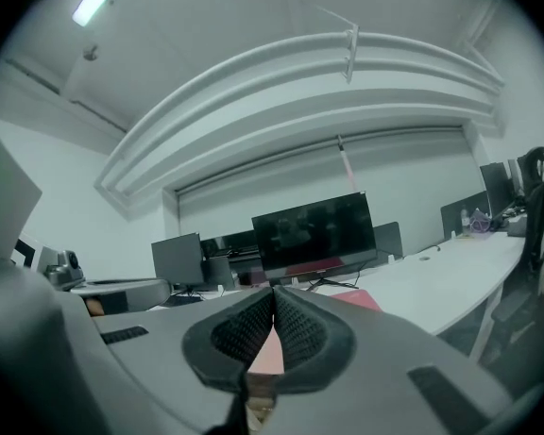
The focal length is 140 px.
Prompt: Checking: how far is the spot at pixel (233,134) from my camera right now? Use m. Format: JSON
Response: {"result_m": 1.128}

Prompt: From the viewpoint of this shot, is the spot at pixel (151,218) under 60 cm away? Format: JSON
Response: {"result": false}

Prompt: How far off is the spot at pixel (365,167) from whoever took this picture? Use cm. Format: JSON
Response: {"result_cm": 108.6}

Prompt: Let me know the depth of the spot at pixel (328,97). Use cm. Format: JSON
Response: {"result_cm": 88.7}

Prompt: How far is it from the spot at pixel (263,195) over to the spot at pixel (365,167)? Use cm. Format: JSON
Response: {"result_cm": 95.2}

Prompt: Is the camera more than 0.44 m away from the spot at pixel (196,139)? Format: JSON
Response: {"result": true}

